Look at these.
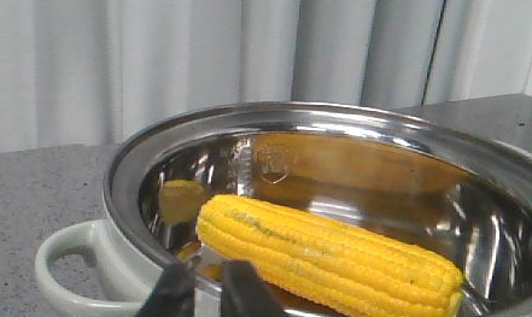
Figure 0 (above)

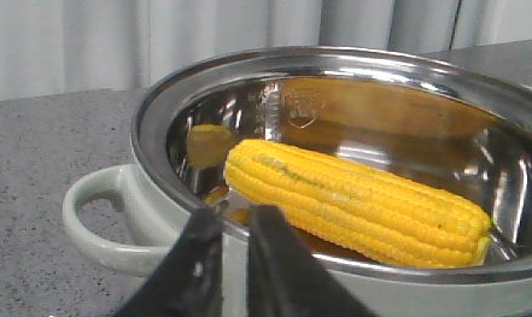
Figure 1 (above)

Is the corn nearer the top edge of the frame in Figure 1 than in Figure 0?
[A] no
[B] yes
B
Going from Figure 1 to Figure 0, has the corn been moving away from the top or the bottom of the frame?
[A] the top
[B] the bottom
A
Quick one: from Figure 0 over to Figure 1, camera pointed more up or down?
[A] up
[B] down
B
